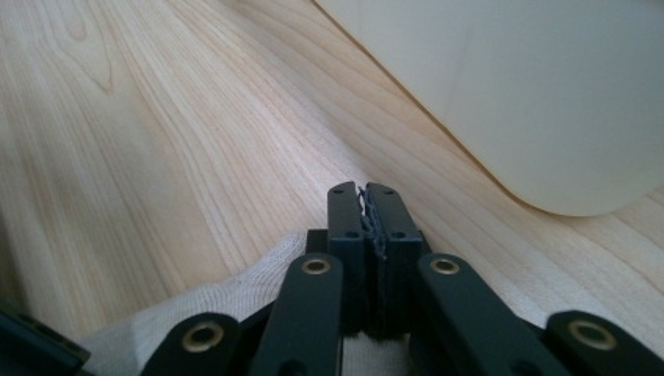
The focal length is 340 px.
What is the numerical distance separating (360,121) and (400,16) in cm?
4.1

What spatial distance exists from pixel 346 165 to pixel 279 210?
3.0cm

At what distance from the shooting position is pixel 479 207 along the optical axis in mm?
116

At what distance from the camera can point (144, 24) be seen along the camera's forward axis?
0.602 ft

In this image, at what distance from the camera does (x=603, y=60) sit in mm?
67

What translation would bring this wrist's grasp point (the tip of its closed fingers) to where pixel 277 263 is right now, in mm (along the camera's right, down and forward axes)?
(-23, 14, -19)

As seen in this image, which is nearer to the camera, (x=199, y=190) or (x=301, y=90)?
(x=199, y=190)

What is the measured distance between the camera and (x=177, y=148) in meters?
0.138

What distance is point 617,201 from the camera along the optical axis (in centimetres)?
9.7

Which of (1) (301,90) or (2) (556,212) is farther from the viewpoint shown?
(1) (301,90)

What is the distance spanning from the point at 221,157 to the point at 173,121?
1.25 inches

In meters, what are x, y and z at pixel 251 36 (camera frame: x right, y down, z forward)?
(-0.041, -0.077, 0.172)

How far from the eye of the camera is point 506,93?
9.3 cm

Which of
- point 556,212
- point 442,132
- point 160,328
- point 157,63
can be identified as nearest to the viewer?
point 160,328

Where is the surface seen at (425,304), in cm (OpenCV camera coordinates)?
(1.7, 2.2, 6.3)

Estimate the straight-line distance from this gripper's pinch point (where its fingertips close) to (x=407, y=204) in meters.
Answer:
0.019

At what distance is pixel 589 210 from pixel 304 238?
0.284 ft

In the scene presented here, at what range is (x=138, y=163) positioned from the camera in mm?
135

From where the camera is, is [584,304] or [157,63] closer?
[584,304]

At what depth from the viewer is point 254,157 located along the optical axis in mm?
133

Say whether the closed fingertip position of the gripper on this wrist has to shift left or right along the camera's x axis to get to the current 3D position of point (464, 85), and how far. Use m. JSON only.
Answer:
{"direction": "right", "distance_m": 0.033}

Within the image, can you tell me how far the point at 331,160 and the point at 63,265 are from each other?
9.9 cm

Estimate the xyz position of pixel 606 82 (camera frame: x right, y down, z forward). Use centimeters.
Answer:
(5.6, -2.2, 6.9)

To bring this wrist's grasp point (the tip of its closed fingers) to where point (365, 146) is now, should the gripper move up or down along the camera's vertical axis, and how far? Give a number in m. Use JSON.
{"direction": "up", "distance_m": 0.023}

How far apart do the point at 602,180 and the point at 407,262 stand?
5.9cm

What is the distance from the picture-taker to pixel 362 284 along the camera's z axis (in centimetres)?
7.5

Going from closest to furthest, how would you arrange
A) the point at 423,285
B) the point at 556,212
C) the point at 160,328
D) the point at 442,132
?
the point at 423,285 → the point at 160,328 → the point at 556,212 → the point at 442,132
